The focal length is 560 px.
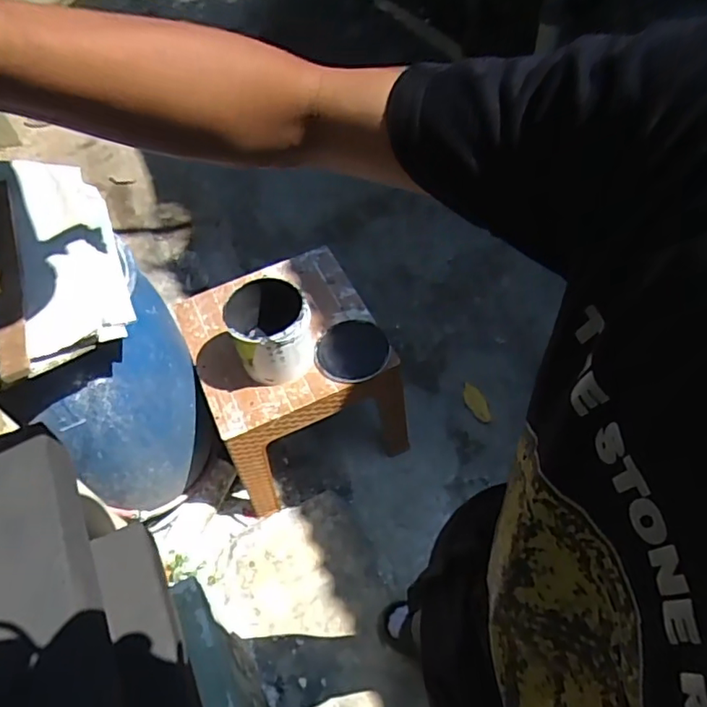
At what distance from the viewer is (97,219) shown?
1.136m

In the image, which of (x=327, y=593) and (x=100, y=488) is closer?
(x=100, y=488)

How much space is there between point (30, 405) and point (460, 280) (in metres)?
1.562

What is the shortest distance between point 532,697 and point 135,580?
0.534 meters

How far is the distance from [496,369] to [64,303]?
1388 millimetres

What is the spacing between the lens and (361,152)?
34.6 centimetres

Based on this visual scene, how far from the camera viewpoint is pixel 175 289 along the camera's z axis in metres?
2.296

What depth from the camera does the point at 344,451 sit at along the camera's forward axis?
1762 millimetres

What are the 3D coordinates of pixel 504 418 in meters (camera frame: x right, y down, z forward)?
(0.492, 0.211, 1.830)

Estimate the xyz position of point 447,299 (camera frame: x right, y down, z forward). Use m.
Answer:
(0.355, -0.204, 2.130)

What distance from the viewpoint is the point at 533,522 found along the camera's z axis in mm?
325

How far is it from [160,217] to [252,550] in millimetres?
1581

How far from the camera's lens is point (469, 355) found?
1972 millimetres

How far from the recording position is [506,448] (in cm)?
175.0

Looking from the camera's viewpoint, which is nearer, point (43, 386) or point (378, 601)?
point (43, 386)

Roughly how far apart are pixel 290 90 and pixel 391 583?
4.644 feet

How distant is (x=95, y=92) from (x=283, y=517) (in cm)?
144.3

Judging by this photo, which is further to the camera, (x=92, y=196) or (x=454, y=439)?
(x=454, y=439)

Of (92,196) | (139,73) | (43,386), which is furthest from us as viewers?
(92,196)

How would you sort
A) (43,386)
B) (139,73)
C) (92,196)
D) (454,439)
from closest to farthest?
(139,73)
(43,386)
(92,196)
(454,439)

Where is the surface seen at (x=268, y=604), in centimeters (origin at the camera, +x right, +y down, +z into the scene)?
(-22.2, 65.5, 146.4)

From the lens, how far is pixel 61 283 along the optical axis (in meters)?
1.004

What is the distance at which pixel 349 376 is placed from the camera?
1371 mm
